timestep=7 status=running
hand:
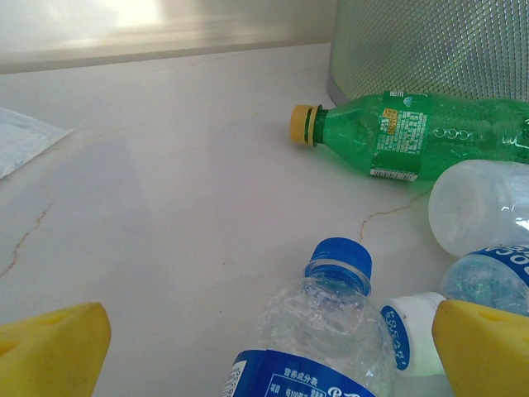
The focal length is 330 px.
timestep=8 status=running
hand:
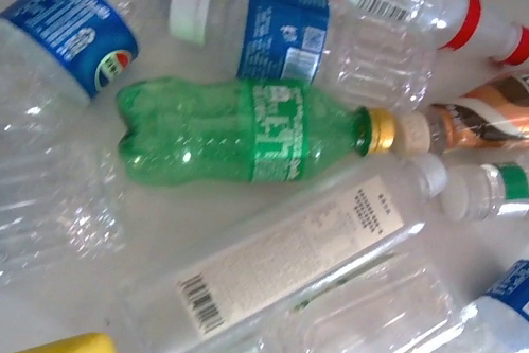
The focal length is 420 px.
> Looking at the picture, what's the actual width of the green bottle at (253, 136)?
55 mm.
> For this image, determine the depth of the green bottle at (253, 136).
220 mm.
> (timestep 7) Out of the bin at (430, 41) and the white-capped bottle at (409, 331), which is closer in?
The white-capped bottle.
